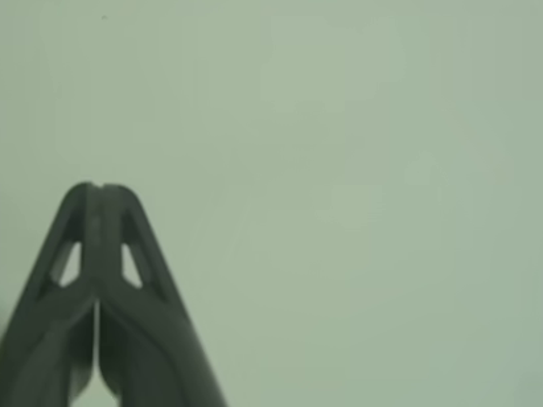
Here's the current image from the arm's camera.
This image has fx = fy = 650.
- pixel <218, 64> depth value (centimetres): 58.6
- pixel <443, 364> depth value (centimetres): 84.8
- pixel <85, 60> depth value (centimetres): 56.5
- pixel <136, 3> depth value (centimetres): 54.2
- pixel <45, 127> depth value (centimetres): 59.8
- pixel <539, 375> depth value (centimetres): 86.9
